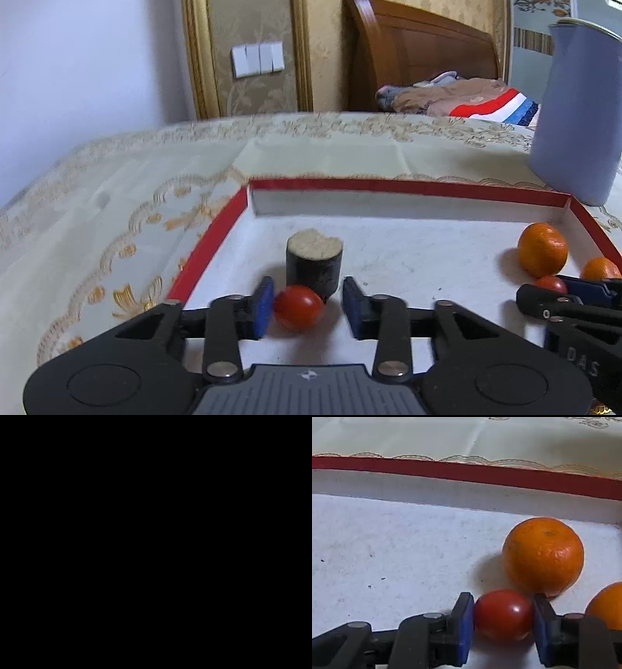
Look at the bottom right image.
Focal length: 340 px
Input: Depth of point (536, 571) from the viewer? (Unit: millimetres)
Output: 165 millimetres.
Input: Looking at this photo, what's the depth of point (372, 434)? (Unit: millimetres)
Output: 381 millimetres.
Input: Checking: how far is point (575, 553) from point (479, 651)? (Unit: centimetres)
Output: 6.7 centimetres.
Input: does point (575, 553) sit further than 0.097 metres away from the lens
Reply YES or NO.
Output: YES.
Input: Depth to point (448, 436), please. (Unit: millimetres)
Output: 359 millimetres.
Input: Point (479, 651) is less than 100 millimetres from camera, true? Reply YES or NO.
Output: NO.
